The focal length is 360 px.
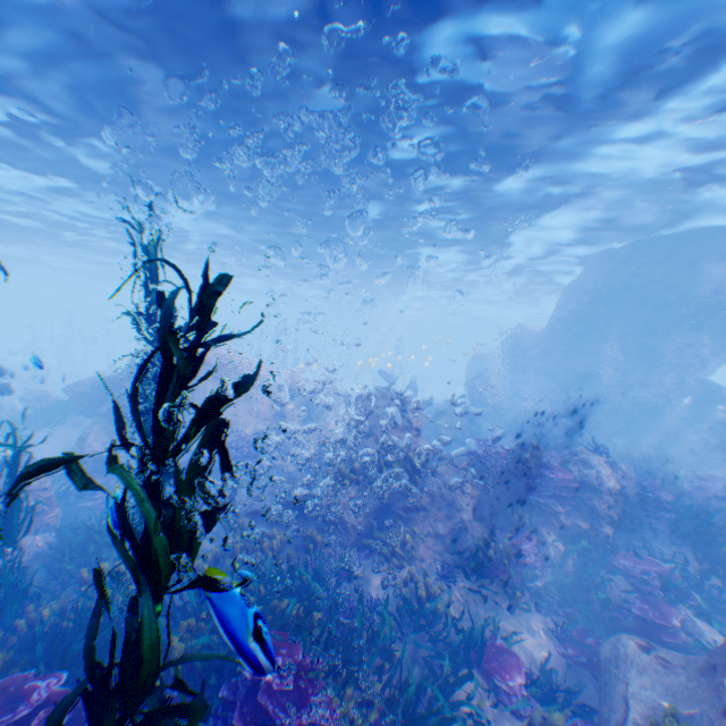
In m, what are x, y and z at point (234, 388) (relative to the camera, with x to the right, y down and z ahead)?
(-0.72, 0.14, 2.04)

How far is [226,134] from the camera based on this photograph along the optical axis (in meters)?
12.4

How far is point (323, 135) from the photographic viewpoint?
12.0 m

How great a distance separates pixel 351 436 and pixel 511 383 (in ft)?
61.0

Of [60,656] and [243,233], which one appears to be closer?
[60,656]

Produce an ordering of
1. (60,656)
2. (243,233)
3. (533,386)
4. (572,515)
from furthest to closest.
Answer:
(533,386)
(243,233)
(572,515)
(60,656)

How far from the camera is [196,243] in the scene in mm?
26812

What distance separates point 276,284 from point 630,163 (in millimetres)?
35844

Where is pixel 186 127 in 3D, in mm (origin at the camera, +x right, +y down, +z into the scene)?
(-5907, -7883, 12156)

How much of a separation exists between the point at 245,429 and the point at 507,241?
17815 mm

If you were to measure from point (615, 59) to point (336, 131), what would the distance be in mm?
7497

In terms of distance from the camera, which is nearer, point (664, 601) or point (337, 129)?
point (664, 601)

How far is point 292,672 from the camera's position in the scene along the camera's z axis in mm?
4875

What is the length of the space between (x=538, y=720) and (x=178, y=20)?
605 inches

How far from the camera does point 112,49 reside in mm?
9016

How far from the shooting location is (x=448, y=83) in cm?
935

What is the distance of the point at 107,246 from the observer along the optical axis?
29.9 meters

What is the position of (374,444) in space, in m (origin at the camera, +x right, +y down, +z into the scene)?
(0.35, 2.38, 10.67)

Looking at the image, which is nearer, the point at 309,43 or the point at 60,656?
the point at 60,656

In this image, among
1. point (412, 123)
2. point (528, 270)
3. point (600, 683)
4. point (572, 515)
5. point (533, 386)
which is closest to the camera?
point (600, 683)

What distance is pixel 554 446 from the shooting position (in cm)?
1623

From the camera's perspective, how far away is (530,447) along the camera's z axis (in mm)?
9914

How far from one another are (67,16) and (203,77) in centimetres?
285
